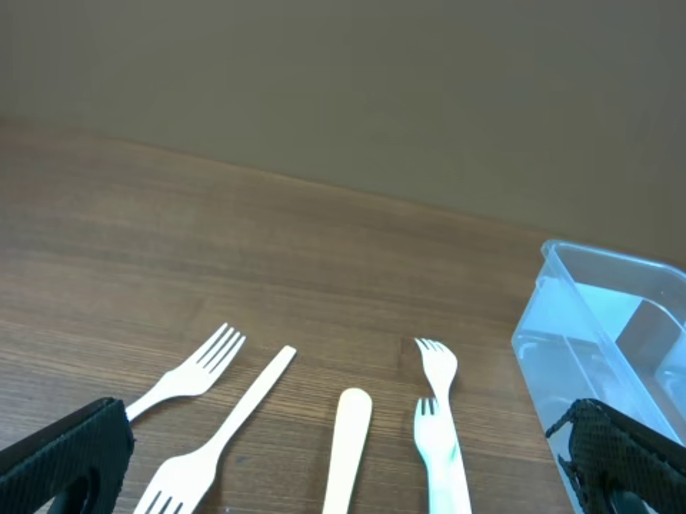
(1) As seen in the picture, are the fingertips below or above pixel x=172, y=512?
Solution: Above
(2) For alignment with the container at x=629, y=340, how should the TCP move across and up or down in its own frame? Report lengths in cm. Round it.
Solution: 25 cm to the right, then 18 cm down
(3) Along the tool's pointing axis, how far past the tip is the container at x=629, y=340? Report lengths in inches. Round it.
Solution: Roughly 11 in
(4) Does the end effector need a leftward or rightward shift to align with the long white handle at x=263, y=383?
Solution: Left
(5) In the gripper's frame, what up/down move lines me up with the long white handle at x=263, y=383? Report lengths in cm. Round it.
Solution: 14 cm down
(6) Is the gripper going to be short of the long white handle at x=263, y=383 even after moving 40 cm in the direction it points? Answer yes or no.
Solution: No
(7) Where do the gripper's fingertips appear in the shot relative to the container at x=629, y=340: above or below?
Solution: Below
